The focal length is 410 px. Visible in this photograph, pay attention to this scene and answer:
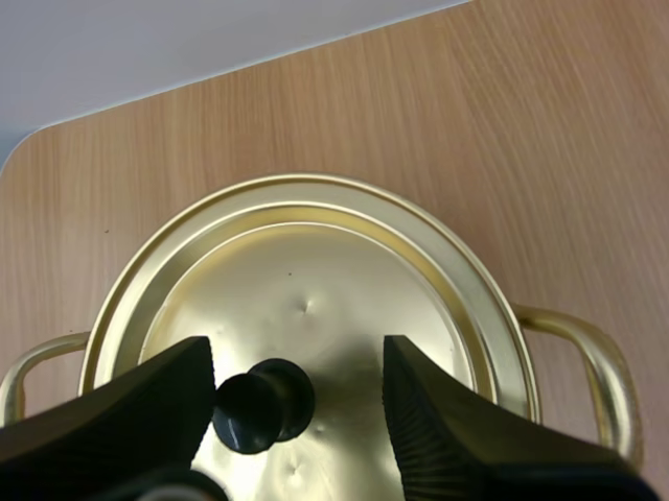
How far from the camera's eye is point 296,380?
0.13 m

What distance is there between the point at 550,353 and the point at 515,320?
85mm

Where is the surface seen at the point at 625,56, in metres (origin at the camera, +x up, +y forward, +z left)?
(0.098, 0.204, -0.144)

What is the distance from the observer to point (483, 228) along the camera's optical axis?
20.8 centimetres

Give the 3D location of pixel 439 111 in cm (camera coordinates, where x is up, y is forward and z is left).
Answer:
(7.6, 22.2, -5.3)

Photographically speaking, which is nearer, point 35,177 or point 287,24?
point 287,24

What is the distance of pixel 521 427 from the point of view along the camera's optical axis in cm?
6.3

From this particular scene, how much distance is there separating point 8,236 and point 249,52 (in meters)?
0.21

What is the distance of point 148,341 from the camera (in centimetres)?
16.1

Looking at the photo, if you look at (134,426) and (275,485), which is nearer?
(134,426)

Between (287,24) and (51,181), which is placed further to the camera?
(51,181)

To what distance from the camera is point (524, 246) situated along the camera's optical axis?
0.20 meters

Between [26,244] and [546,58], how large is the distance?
342mm

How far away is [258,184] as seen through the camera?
0.498 feet

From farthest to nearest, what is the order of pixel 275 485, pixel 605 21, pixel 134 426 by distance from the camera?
pixel 605 21, pixel 275 485, pixel 134 426

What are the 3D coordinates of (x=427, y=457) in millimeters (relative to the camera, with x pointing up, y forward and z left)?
(-39, 75, -16)

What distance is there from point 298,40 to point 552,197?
169 millimetres

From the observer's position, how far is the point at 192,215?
0.16 meters

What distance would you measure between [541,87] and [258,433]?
0.21m

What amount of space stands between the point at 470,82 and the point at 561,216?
86mm

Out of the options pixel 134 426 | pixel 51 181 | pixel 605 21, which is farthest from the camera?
pixel 51 181

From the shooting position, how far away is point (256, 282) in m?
0.15

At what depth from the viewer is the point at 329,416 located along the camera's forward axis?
136 mm
